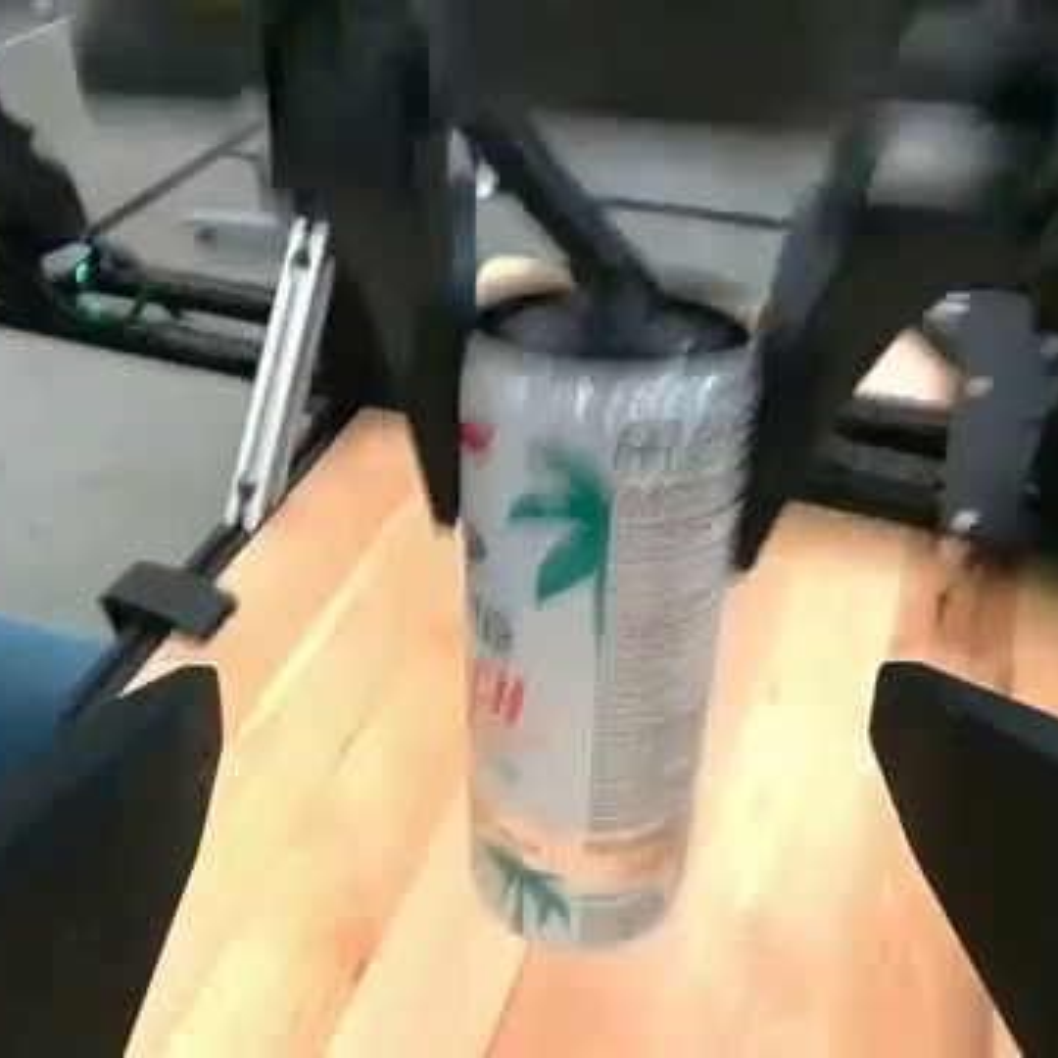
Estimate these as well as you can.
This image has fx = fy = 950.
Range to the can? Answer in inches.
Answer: About 6.4 inches
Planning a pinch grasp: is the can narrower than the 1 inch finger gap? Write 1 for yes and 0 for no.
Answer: 0
